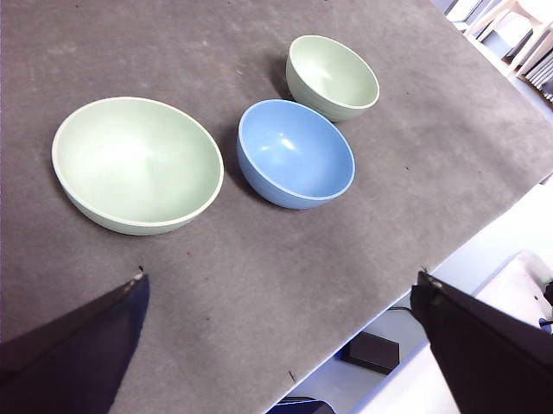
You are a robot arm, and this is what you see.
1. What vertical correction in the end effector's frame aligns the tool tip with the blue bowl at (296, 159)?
down by 4.0 cm
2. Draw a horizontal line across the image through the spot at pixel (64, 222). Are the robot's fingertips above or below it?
below
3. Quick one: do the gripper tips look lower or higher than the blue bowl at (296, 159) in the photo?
lower
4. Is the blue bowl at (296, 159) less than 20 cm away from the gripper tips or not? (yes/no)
no
